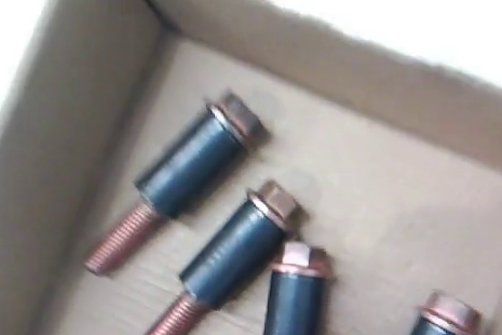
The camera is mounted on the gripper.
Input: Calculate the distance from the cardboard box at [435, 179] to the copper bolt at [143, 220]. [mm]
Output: 90 millimeters.
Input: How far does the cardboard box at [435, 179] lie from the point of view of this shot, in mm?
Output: 163 millimeters.
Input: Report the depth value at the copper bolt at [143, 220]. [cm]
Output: 16.1 centimeters.
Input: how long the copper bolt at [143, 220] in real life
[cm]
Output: 2.8 centimeters.
